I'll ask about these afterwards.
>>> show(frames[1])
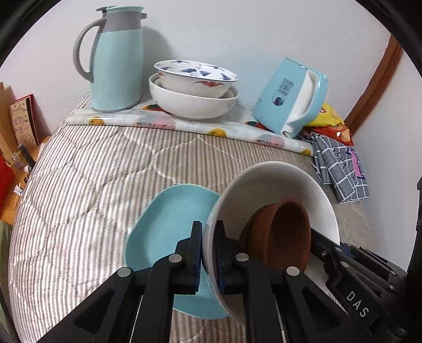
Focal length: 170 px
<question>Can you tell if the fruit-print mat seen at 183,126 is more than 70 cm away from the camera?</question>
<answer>No.</answer>
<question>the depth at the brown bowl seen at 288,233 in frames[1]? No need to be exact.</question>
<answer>12 cm.</answer>
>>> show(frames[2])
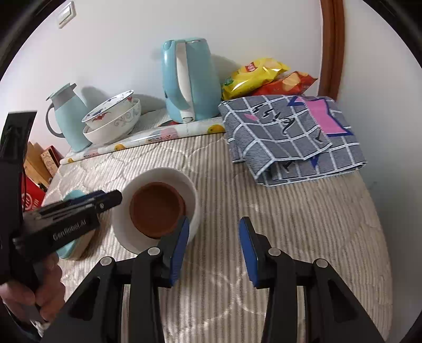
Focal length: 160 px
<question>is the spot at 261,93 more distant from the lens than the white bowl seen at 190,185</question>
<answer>Yes.</answer>
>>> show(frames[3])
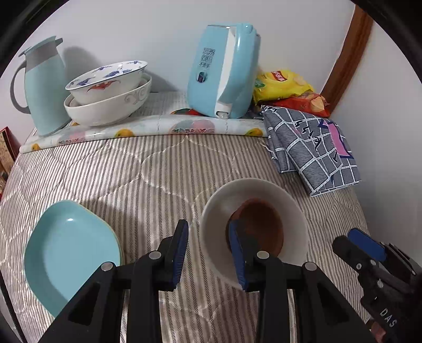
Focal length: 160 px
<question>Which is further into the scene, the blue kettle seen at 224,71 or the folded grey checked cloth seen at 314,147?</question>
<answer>The folded grey checked cloth.</answer>
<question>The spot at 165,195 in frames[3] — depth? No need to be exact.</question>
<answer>22 cm.</answer>
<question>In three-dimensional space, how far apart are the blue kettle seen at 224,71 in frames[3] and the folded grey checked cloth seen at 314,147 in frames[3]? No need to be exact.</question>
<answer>23 cm.</answer>
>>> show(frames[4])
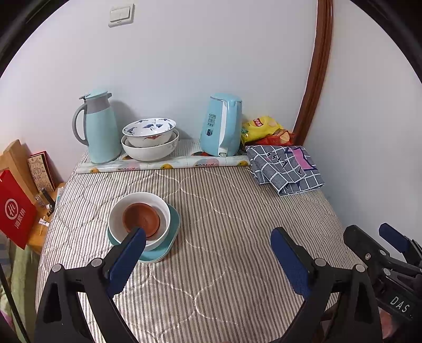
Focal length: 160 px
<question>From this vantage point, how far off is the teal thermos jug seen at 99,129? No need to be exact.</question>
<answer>41 cm.</answer>
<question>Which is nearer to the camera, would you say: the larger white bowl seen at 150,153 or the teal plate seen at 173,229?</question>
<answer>The teal plate.</answer>
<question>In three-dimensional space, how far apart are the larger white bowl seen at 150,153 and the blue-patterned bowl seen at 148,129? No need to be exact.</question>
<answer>16 cm.</answer>
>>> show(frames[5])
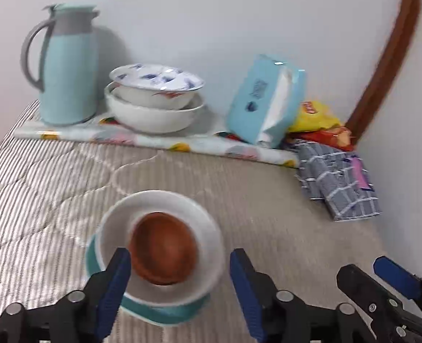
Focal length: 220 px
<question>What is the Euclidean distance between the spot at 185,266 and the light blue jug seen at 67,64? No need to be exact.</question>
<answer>37 cm.</answer>
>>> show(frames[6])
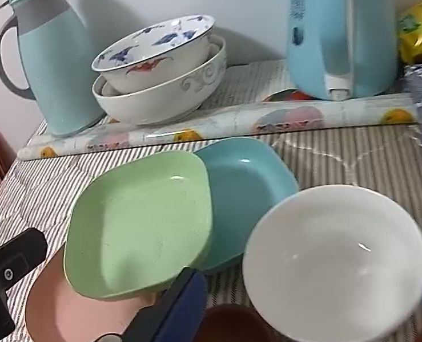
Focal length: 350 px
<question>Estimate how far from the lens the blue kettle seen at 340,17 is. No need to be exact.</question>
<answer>29 cm.</answer>
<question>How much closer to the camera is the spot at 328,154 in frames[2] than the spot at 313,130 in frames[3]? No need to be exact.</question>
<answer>4 cm.</answer>
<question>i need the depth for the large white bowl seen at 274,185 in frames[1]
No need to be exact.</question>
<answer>13 cm.</answer>
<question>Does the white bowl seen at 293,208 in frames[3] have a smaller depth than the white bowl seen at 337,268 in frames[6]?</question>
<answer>Yes.</answer>
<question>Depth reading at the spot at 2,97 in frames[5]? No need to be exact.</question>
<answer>38 cm.</answer>
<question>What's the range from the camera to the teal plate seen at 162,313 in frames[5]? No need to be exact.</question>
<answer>18 cm.</answer>
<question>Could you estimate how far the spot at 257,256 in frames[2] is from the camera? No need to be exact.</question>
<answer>7 cm.</answer>
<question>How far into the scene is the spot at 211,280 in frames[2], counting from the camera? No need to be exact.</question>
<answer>18 cm.</answer>
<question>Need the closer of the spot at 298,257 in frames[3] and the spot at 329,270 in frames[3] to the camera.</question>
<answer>The spot at 298,257 in frames[3].</answer>
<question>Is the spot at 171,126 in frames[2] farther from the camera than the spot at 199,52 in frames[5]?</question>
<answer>No.</answer>
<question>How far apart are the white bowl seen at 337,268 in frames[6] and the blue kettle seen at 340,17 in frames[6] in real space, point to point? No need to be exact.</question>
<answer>22 cm.</answer>
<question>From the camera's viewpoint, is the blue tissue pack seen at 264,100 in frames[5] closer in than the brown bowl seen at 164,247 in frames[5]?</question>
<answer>No.</answer>
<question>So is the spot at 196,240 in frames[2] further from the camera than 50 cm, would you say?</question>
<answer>No.</answer>
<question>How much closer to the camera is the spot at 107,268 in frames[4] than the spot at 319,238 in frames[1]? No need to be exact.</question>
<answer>5 cm.</answer>
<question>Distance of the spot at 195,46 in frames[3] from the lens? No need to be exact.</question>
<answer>29 cm.</answer>
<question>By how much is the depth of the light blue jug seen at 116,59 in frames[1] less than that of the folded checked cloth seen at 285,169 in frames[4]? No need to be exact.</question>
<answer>28 cm.</answer>
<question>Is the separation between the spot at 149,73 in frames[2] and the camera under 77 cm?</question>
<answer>Yes.</answer>
